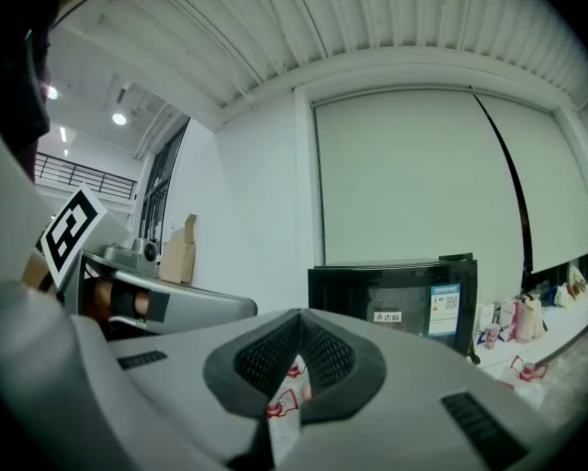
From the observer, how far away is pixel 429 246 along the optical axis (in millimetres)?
764

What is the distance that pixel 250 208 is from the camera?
118.4 cm

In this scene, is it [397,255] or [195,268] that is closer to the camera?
[397,255]

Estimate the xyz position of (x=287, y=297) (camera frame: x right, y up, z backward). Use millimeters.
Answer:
(-47, -403, -942)

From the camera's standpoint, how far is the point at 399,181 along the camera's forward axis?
880mm

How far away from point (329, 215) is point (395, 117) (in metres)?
1.045

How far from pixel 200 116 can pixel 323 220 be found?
1948 mm

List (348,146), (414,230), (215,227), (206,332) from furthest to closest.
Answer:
1. (215,227)
2. (348,146)
3. (414,230)
4. (206,332)

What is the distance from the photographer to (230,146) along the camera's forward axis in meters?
1.475

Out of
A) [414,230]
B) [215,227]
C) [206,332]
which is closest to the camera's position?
[206,332]

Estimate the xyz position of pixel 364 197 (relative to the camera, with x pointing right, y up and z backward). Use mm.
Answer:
(492, 265, -971)

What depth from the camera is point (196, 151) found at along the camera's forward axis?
1890 mm

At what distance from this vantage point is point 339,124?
111.4 centimetres

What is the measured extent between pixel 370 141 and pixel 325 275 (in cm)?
116.0

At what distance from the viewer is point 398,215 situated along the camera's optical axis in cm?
86.7

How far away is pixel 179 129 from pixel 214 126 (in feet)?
11.905

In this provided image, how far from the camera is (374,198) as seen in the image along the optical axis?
3.092ft

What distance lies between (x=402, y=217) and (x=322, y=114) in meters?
1.192

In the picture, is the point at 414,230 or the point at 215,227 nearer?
the point at 414,230

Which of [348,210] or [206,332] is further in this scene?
[348,210]

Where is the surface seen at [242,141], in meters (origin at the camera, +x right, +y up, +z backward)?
(-0.548, 0.978, -1.390)

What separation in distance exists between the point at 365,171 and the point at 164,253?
241.3 centimetres

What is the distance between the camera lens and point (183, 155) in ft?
7.005
